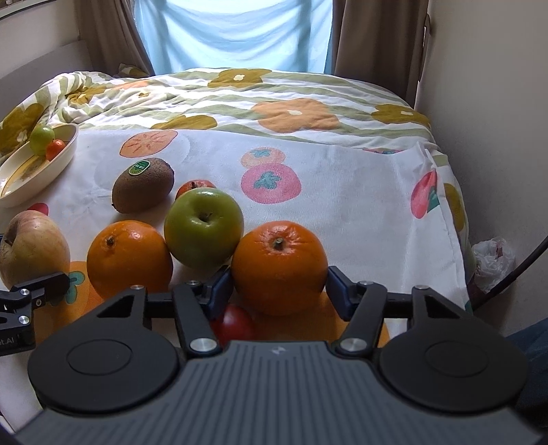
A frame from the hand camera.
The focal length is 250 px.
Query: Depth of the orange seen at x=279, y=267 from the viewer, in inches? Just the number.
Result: 4.6
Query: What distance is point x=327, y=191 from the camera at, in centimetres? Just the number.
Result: 23.4
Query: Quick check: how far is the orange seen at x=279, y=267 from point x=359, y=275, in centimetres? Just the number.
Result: 8.2
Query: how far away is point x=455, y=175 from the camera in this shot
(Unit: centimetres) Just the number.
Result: 78.6
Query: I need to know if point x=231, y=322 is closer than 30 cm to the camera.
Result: yep
